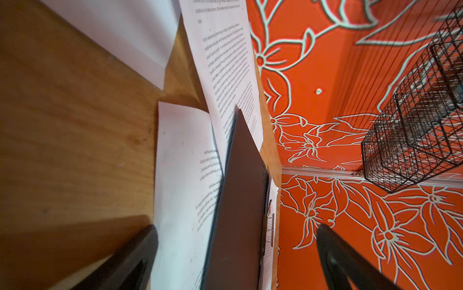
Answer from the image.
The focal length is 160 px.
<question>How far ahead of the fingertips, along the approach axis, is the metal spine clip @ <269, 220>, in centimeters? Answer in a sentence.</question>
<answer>Along the tool axis, the metal spine clip @ <269, 220> sits beyond the tool tip by 21.0 cm.</answer>
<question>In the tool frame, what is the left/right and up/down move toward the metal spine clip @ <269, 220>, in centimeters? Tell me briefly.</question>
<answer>It's 8.7 cm to the right and 25.5 cm down.</answer>
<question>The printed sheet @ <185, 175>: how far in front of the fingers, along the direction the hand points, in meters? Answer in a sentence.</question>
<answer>Looking down the gripper's axis, the fingertips are behind the printed sheet @ <185, 175> by 0.039 m.</answer>
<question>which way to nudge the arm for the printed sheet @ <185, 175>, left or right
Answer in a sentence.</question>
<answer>To reach the printed sheet @ <185, 175>, the hand has to go left.</answer>
